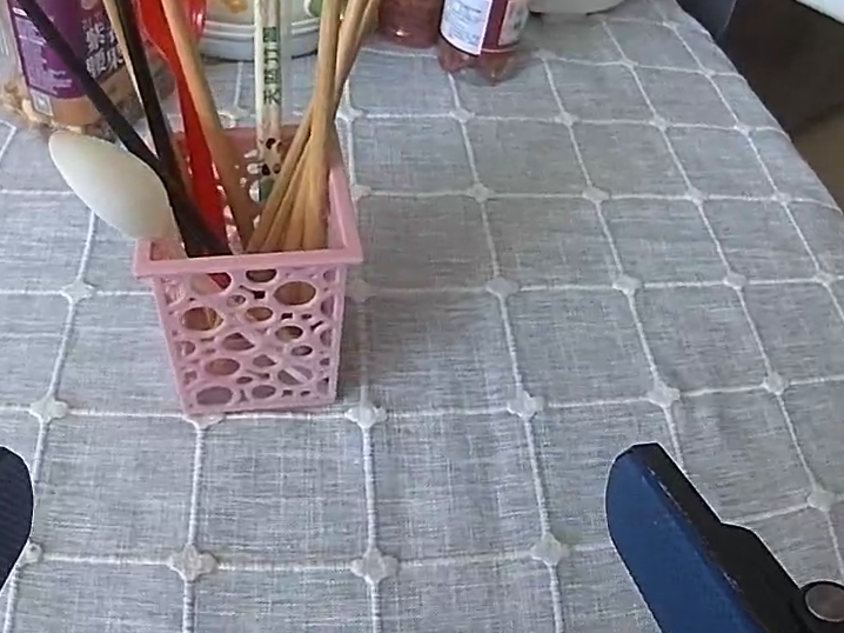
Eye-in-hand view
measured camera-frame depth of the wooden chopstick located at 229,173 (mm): 286
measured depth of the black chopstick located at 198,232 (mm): 282
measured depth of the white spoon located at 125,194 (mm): 234
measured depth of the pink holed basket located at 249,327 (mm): 269
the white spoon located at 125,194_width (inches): 1
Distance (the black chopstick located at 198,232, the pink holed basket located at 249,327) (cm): 4
